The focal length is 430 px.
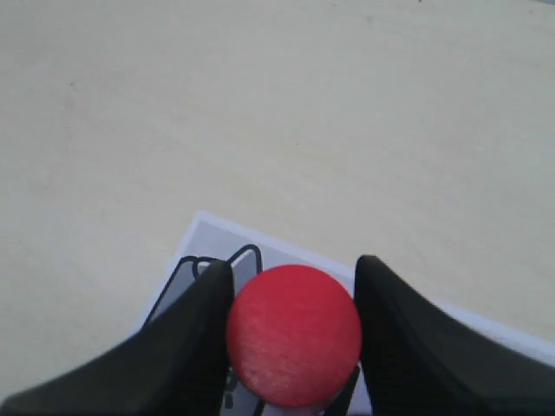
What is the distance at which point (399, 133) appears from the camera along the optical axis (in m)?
0.200

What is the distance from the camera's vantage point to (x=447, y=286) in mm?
164

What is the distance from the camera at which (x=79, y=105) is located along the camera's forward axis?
0.718 ft

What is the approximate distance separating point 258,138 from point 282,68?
0.046 m

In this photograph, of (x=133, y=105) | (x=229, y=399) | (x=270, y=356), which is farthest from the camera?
(x=133, y=105)

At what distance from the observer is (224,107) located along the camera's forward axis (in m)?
0.213

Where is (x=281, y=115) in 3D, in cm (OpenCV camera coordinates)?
(0.2, -3.7, 20.9)

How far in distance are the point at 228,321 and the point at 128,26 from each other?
0.202 metres

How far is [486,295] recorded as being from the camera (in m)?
0.162

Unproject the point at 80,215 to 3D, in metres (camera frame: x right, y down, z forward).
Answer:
(-0.086, 0.011, 0.188)

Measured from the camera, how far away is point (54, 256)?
0.179 meters

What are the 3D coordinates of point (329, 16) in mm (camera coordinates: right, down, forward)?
(30, -98, 241)

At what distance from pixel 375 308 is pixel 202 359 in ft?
0.129

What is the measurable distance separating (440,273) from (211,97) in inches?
5.31

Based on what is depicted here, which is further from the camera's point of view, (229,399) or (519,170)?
(519,170)

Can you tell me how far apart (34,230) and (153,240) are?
5.3cm

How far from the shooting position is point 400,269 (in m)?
0.168

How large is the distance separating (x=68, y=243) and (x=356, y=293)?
0.424 ft

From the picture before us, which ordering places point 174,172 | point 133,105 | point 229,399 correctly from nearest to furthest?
1. point 229,399
2. point 174,172
3. point 133,105

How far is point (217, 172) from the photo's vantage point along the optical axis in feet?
0.640

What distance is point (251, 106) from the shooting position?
213mm

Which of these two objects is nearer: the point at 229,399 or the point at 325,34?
the point at 229,399

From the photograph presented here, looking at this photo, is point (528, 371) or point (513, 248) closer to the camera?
point (528, 371)
